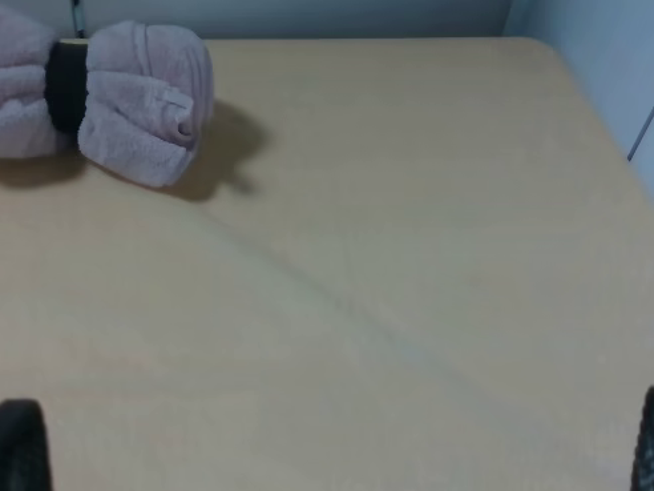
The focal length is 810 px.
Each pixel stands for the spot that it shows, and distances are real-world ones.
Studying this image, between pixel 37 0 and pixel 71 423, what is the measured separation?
396 millimetres

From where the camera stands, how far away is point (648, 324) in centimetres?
50.8

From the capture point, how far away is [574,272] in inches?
20.96

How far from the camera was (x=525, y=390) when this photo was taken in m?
0.465

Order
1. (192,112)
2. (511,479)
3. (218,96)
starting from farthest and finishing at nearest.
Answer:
(218,96), (192,112), (511,479)

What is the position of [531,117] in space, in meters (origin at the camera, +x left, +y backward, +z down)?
(-0.161, -0.643, -0.101)

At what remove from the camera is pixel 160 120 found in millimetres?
515

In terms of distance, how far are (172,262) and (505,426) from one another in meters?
0.220

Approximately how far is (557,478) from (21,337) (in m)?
0.300

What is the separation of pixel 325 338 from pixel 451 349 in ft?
0.246

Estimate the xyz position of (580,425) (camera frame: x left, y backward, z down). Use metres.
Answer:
(-0.140, -0.453, 0.099)

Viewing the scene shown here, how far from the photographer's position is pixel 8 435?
100 millimetres

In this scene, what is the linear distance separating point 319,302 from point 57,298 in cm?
15.3

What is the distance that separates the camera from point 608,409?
0.462 meters

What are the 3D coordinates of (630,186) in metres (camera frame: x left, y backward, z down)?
(-0.222, -0.597, -0.043)

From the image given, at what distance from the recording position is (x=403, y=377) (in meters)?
0.462

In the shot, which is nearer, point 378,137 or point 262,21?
point 378,137

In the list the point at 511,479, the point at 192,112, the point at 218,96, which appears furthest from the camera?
the point at 218,96

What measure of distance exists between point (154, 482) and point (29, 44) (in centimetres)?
28.7

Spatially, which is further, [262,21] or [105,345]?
[262,21]

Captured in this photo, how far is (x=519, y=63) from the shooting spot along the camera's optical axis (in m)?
0.695

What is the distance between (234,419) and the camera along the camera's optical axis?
16.99 inches

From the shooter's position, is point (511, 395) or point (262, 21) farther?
point (262, 21)
